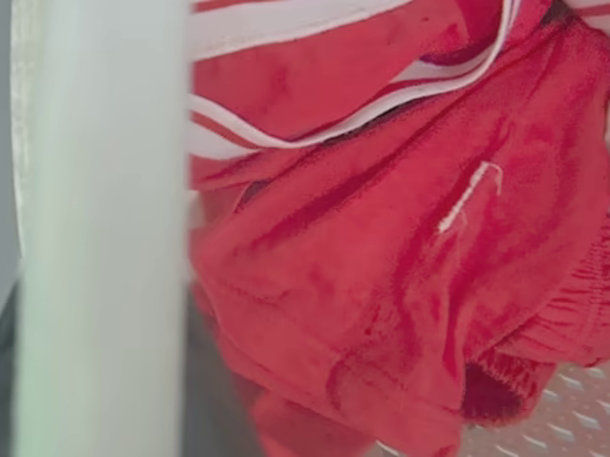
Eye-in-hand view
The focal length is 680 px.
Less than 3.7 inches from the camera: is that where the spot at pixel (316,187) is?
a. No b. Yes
a
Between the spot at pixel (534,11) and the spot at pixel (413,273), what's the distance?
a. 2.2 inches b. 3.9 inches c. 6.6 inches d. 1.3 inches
b
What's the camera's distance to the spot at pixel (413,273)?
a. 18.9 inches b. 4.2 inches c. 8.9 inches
c
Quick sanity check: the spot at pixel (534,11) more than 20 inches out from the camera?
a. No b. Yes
a
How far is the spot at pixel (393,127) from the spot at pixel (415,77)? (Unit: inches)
0.7 inches.
